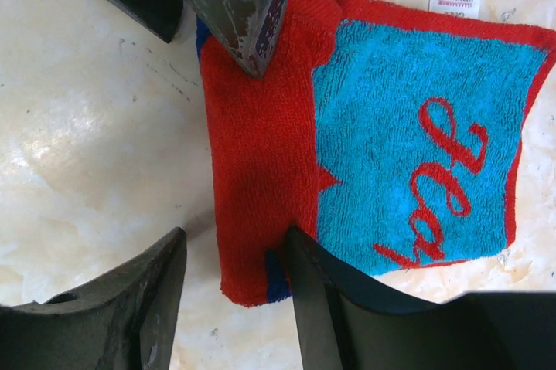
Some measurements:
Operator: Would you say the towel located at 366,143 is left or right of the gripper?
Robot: To reach the towel located at 366,143, the hand has to go right.
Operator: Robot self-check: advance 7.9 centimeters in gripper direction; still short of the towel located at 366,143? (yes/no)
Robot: no
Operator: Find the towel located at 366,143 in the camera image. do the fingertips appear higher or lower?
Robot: In the camera image, the fingertips appear lower than the towel located at 366,143.
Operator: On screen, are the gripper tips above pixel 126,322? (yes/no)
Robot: Yes.
